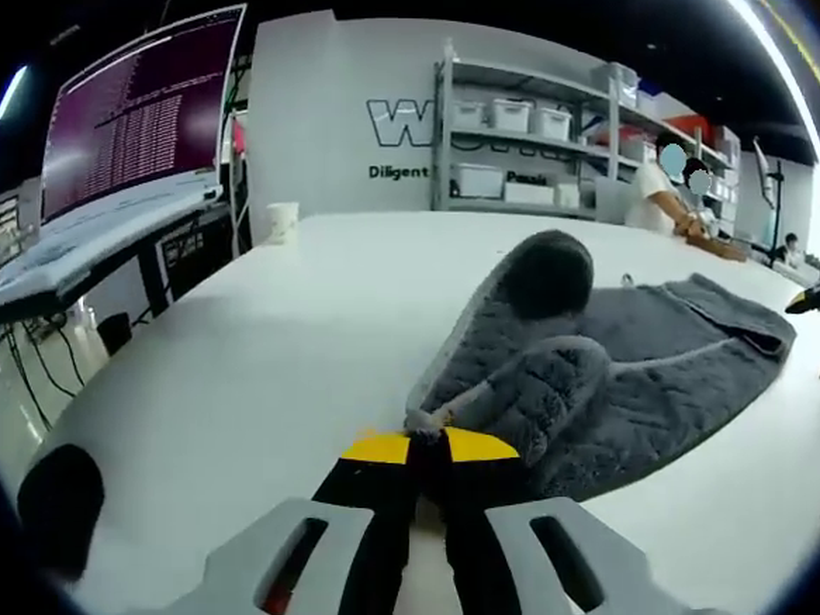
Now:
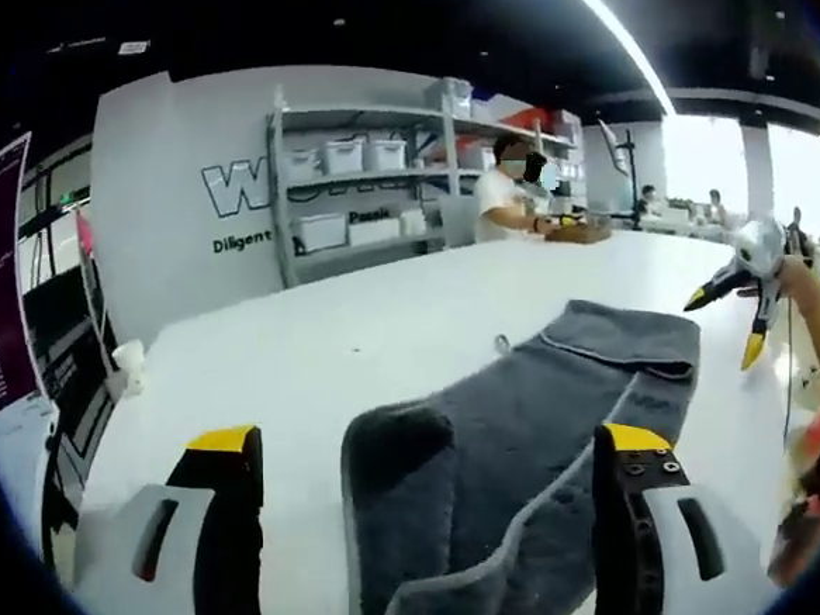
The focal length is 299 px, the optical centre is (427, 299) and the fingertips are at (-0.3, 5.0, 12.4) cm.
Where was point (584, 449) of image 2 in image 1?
[677, 356]
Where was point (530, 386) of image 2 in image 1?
[644, 310]
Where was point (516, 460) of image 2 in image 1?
[619, 344]
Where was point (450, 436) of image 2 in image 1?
[588, 296]
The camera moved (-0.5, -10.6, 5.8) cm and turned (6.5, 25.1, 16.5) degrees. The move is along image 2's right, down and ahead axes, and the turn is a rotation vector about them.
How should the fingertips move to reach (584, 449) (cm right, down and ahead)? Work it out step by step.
In image 1: (677, 356)
Lens distortion: too large to triangulate
Depth by eye ≈ 21.5 cm
Right of the camera ≈ 14.0 cm
Down from the camera ≈ 13.4 cm
Offset = (right, down, depth) - fingertips = (14.0, 13.4, 21.5) - (-0.3, 5.0, 12.4) = (14.3, 8.4, 9.1) cm
Between the fingers? no
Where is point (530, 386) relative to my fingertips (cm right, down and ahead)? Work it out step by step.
In image 1: (644, 310)
Lens distortion: too large to triangulate
Depth by eye ≈ 32.2 cm
Right of the camera ≈ 12.1 cm
Down from the camera ≈ 10.0 cm
Offset = (right, down, depth) - fingertips = (12.1, 10.0, 32.2) - (-0.3, 5.0, 12.4) = (12.4, 5.0, 19.8) cm
Between the fingers? no
